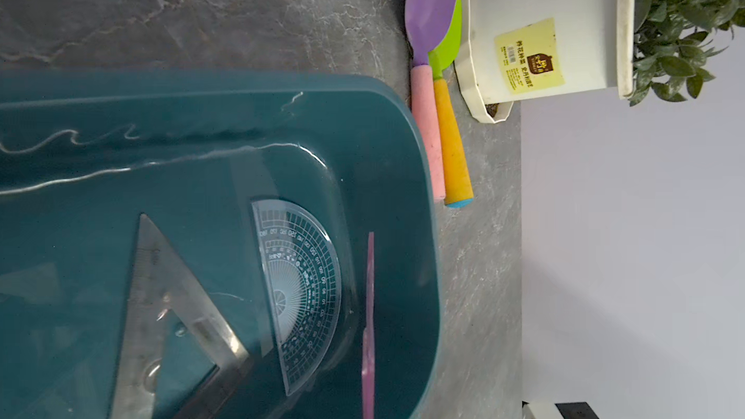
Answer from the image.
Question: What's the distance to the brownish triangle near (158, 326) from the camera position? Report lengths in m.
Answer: The camera sees the brownish triangle near (158, 326) at a depth of 0.143m.

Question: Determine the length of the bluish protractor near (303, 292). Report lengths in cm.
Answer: The real-world length of the bluish protractor near (303, 292) comes to approximately 9.6cm.

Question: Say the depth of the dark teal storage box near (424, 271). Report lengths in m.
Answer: The distance from the camera to the dark teal storage box near (424, 271) is 0.205m.

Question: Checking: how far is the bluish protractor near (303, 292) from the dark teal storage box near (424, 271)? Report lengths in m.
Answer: The distance separating the bluish protractor near (303, 292) and the dark teal storage box near (424, 271) is roughly 0.071m.

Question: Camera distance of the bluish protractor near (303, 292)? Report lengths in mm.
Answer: The bluish protractor near (303, 292) lies at roughly 204mm from the camera.

